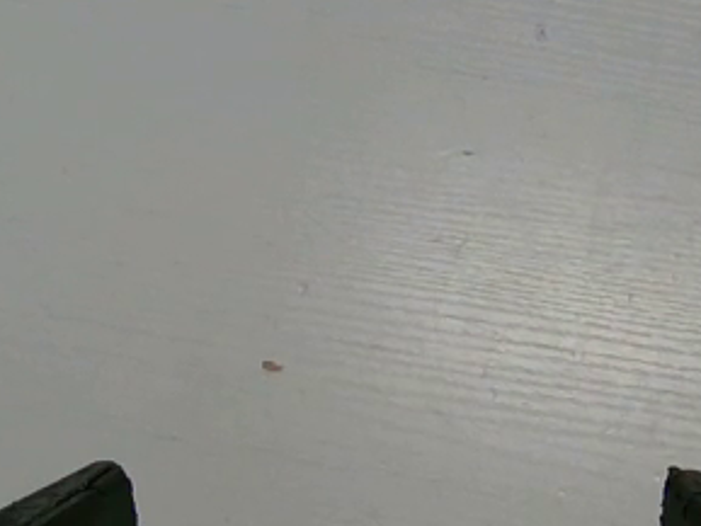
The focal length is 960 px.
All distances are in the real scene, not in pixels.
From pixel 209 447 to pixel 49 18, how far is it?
0.17 m

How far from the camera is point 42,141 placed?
36.6 centimetres

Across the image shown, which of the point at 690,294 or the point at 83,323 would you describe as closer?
the point at 690,294

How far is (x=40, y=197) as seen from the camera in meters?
0.36

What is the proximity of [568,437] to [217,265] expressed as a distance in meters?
0.14

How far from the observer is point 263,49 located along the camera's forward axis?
14.23 inches

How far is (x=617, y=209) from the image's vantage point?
0.33 metres

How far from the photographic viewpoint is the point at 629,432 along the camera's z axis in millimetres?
309

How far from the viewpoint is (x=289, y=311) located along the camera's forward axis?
0.34 meters

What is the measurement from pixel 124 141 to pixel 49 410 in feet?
0.33

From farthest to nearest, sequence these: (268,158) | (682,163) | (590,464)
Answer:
1. (268,158)
2. (682,163)
3. (590,464)

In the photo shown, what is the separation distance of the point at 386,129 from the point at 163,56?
8.8 cm

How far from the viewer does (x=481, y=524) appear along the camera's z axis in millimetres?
309

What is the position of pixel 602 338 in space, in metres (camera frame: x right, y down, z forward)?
(0.086, 0.025, 0.318)

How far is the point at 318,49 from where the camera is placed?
358 mm

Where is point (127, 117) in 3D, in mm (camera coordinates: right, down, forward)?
(-80, -52, 363)

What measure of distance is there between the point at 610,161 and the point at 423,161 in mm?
65

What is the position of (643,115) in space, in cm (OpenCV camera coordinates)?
(10.3, -5.2, 33.5)

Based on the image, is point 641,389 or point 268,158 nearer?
point 641,389

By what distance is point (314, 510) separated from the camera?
0.32m

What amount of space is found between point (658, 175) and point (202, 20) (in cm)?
17.5

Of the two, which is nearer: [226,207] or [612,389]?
[612,389]

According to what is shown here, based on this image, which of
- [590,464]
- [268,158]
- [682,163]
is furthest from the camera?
[268,158]
